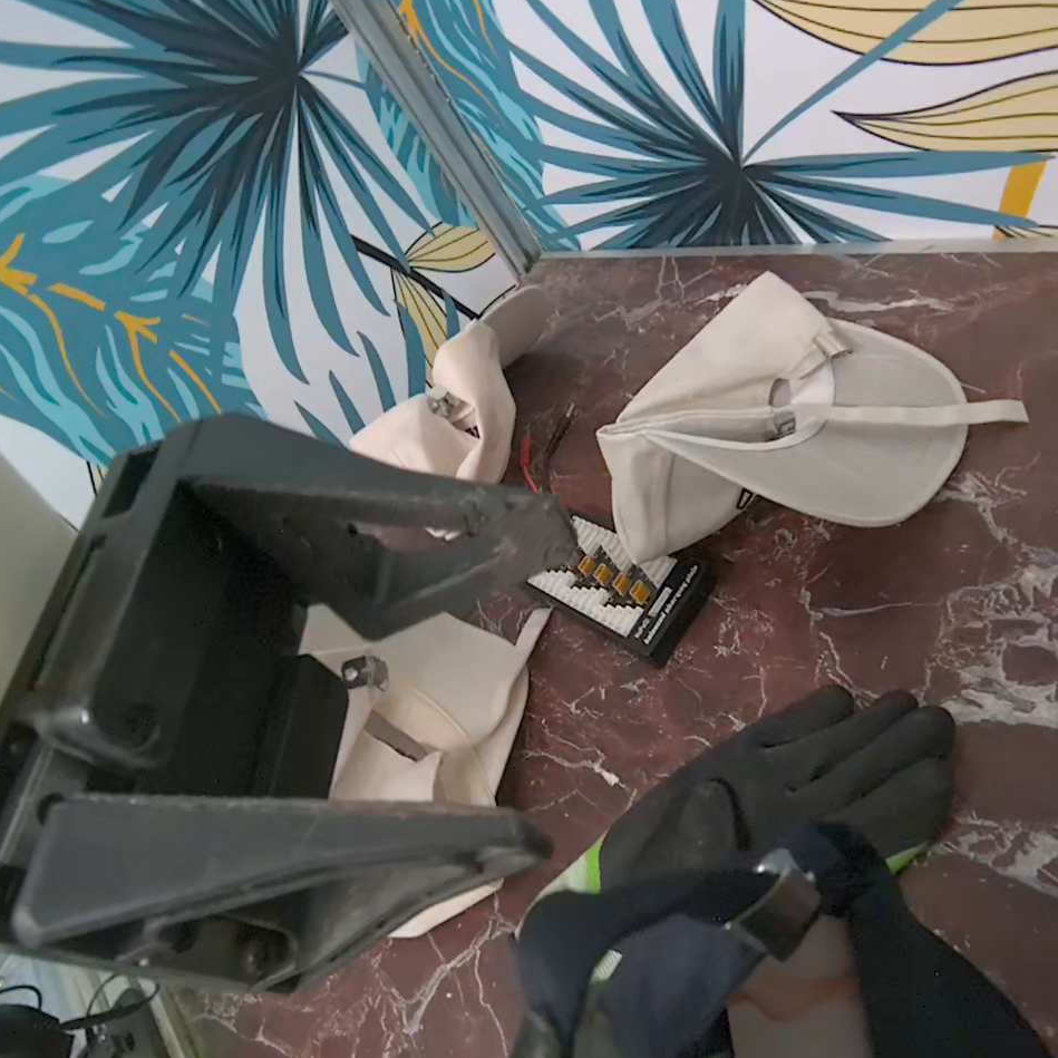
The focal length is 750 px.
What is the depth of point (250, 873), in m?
0.118
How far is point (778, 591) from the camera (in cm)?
45.3
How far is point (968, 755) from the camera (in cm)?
35.4
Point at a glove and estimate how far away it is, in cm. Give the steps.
Location: (826, 764)
Edge pixels: (649, 793), (948, 761)
Size in the image = √((948 − 649)² + (793 − 761)²) = 301 px
Real size ≈ 15.1 cm
Distance = focal length × real size / size in the image = 750 × 15.1 / 301 = 37.6 cm
